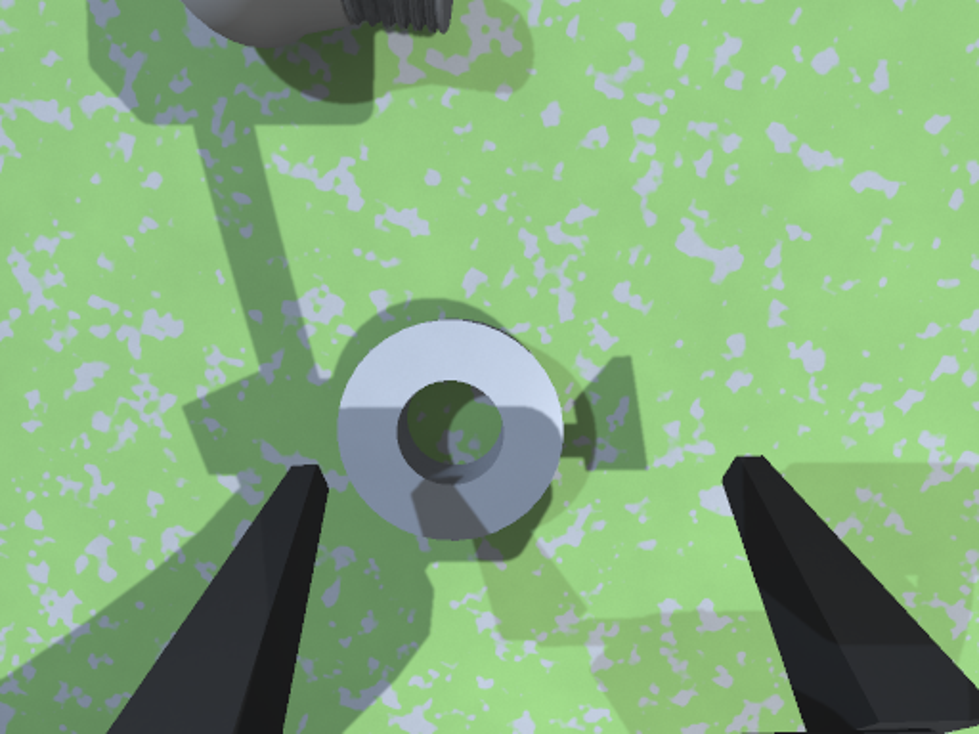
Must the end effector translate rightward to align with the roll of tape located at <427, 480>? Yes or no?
no

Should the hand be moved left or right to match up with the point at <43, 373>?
left

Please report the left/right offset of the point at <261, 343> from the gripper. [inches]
left 3.3 in

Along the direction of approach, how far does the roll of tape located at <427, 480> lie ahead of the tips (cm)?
1.6 cm

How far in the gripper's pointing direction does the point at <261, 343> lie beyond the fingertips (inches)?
2.3 in

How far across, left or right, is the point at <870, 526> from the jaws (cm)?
right 12.3 cm

